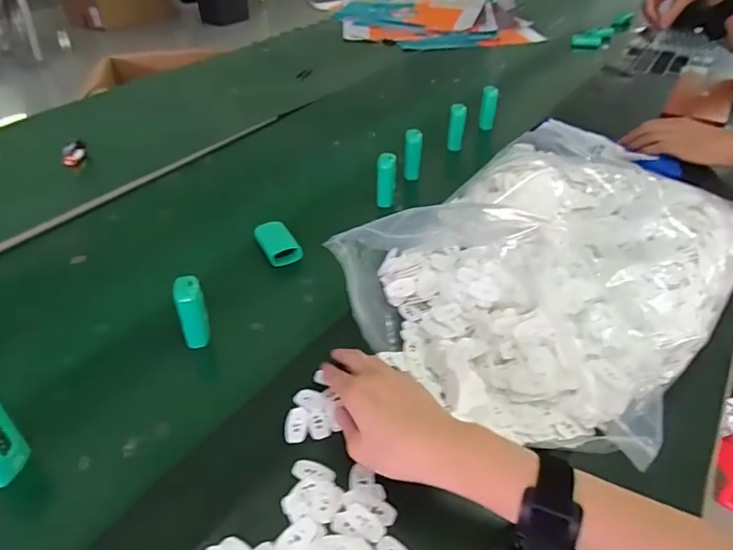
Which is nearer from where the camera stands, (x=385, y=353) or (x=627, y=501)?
(x=627, y=501)

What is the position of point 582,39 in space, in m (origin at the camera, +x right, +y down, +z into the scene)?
(0.527, -0.574, 1.295)

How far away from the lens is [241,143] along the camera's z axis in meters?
0.858

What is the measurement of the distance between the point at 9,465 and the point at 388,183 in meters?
0.500

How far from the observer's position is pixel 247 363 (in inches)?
22.61

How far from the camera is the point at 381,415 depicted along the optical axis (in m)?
0.374

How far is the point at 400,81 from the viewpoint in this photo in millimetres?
1099

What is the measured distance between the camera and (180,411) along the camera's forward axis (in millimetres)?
518

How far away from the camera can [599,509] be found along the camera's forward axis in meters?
0.331

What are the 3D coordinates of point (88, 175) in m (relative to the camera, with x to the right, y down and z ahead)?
(-0.425, -0.152, 0.814)

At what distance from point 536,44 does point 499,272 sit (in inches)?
38.62

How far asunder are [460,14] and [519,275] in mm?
1119

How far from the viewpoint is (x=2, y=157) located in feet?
2.504

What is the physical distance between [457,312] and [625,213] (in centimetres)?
23.5

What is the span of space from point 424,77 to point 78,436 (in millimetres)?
944

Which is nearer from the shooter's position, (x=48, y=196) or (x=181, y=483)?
(x=181, y=483)

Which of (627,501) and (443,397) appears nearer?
(627,501)

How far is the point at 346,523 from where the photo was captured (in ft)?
1.247

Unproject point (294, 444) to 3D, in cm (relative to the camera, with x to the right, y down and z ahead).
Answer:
(-5.8, 13.6, 42.7)

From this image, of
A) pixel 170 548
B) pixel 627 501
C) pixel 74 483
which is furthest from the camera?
pixel 74 483

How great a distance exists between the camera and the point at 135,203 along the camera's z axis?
2.371 ft

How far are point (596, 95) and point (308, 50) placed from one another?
0.621m

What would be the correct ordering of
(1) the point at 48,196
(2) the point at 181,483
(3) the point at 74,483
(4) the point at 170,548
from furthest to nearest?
(1) the point at 48,196, (3) the point at 74,483, (2) the point at 181,483, (4) the point at 170,548
